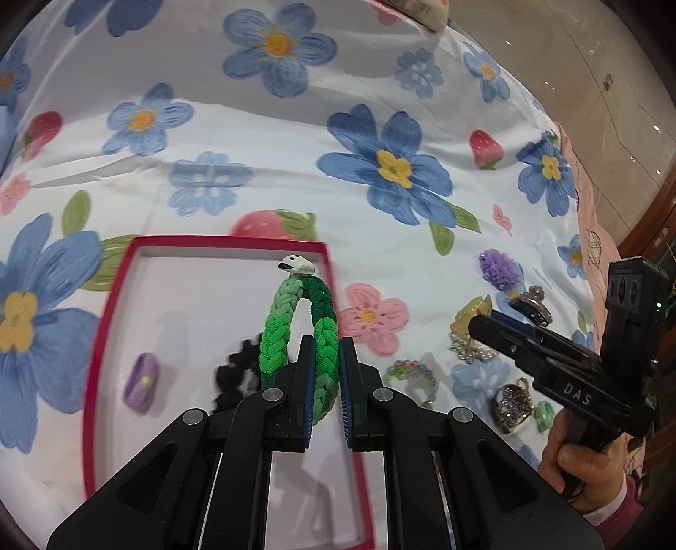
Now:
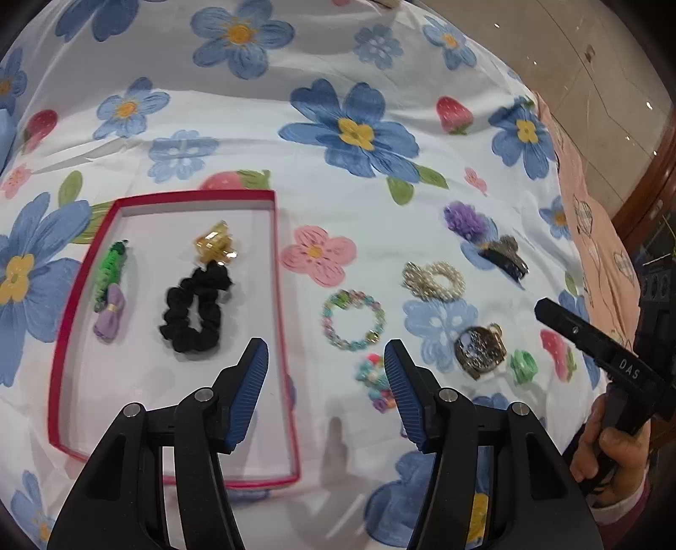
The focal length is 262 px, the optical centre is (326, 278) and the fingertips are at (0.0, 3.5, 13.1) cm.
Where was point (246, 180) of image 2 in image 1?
[289, 225]
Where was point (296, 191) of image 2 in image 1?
[344, 240]
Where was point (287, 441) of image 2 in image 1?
[356, 512]
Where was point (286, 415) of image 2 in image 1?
[356, 490]
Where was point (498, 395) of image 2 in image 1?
[523, 446]
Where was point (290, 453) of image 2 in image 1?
[359, 522]
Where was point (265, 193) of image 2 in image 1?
[316, 245]
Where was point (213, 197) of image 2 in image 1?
[256, 246]
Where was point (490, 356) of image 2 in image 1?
[519, 411]
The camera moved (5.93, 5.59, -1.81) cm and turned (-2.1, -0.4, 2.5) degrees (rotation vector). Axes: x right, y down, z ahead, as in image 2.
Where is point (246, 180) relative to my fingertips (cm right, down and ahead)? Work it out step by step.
Match in image 1: (289, 225)
Lens distortion: too large to triangulate
Estimated depth: about 31.0 cm
Right of the camera: about -10.3 cm
Down from the camera: about -12.6 cm
Offset = (right, down, depth) - fingertips = (-10.3, -12.6, 31.0) - (0.0, 3.5, 13.1) = (-10.3, -16.1, 17.9) cm
Is that point where the fingertips would close? no
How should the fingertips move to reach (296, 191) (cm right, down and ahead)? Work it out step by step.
Match in image 1: (344, 240)
Lens distortion: small
With the camera's turn undone = (344, 240) rotated by (2.1, 0.4, -2.5) degrees = (344, 229)
Parallax in x = 344 - 296 = 48 px
Pixels from centre = 344 - 326 = 18 px
Depth = (focal length * move right - pixels from centre * move ahead) / parallax = (262 * 5.93 - 18 * (-1.81)) / 48 = (1553.66 - (-32.58)) / 48 = 1586.24 / 48 = 33.0 cm
Right of the camera: about -3.9 cm
Down from the camera: about -11.5 cm
Offset = (right, down, depth) - fingertips = (-3.9, -11.5, 33.0) - (0.0, 3.5, 13.1) = (-3.9, -15.0, 19.9) cm
Is that point where the fingertips would close? no
